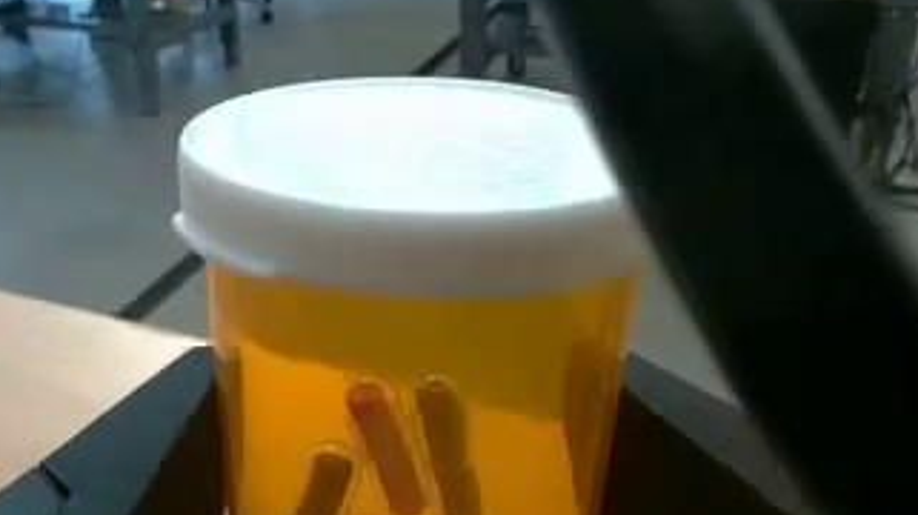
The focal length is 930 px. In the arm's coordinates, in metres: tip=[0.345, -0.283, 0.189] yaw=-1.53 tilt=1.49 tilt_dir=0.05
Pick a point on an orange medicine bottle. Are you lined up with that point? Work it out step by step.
Orange medicine bottle: at (413, 442)
Spot straight below the gripper: (427, 392)
Error right in the picture ~ -0.003 m
Error up in the picture ~ -0.029 m
Picture right, in the arm's axes = (cos(yaw), sin(yaw)) = (cos(-1.53), sin(-1.53)) = (0.041, -0.999)
Picture up, in the arm's axes = (-sin(yaw), cos(yaw)) = (0.999, 0.041)
Move = error right * picture right + error up * picture up = -0.003 * (0.041, -0.999) + (-0.029) * (0.999, 0.041) = (-0.029, 0.002) m
New position = tip + move = (0.345, -0.283) + (-0.029, 0.002) = (0.316, -0.281) m
Length of the move = sqrt((-0.029)**2 + 0.002**2) = 0.029 m
Lined up (within 0.02 m)? 0.029 >= 0.02, so no
